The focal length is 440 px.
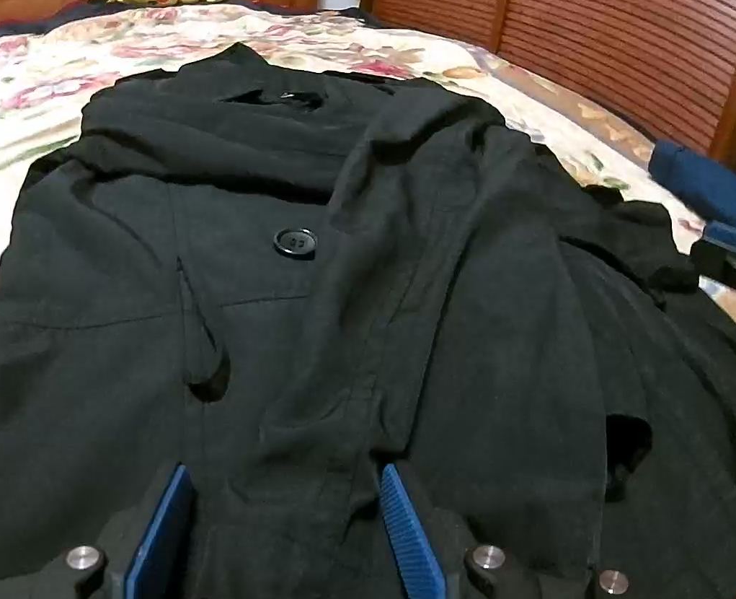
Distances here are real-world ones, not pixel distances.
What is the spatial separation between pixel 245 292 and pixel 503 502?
129mm

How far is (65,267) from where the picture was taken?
173 millimetres

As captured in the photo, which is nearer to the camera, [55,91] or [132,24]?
[55,91]

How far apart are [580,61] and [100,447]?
1.12 meters

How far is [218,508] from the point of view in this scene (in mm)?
108

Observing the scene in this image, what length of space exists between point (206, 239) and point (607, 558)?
219mm

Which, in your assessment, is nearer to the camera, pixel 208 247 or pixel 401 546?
pixel 401 546

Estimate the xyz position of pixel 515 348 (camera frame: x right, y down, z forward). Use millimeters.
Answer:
(59, 18, 170)

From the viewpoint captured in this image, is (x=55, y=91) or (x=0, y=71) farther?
(x=0, y=71)

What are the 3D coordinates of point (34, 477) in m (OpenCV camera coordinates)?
(-0.100, 0.052, 0.098)

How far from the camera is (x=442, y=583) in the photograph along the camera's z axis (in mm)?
66

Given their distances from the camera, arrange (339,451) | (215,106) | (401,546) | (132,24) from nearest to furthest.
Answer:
(401,546) < (339,451) < (215,106) < (132,24)

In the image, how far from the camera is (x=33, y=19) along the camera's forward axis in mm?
1031

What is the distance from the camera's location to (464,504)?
0.12 meters

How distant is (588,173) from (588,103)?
33.2cm

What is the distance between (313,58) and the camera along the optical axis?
0.72 metres

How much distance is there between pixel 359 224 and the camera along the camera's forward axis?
221mm

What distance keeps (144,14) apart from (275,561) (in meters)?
1.59

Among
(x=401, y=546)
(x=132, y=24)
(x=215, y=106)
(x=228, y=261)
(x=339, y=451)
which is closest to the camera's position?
(x=401, y=546)

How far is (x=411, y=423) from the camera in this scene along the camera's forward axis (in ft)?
0.46

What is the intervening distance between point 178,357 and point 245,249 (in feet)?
0.24

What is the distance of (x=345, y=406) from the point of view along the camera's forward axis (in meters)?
0.14

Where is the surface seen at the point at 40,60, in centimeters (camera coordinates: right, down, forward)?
(-69.5, -58.6, 69.4)
